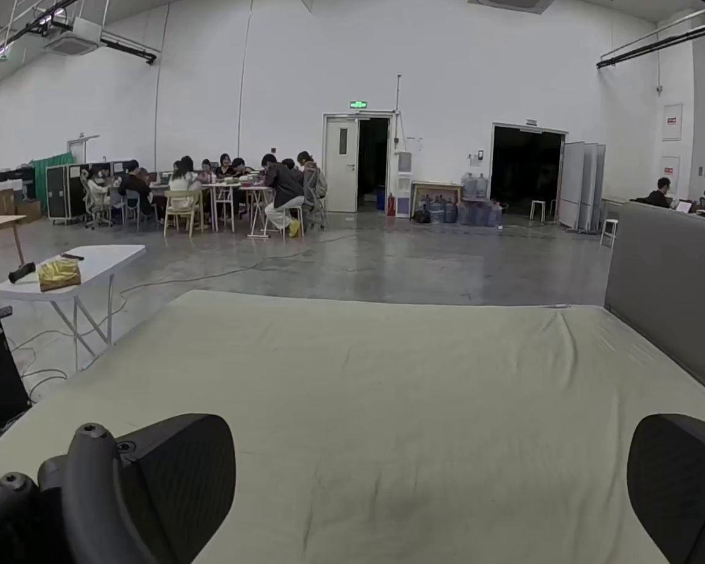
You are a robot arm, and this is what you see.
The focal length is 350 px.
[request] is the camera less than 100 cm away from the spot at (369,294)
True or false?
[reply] false
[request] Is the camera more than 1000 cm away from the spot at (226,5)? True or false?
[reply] false
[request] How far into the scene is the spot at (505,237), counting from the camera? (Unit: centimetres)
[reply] About 530.7 cm.
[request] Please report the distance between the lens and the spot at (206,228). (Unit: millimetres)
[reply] The depth is 5621 mm.
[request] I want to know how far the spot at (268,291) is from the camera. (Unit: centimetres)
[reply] Approximately 302.9 cm.
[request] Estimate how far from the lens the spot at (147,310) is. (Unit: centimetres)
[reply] About 254.5 cm.
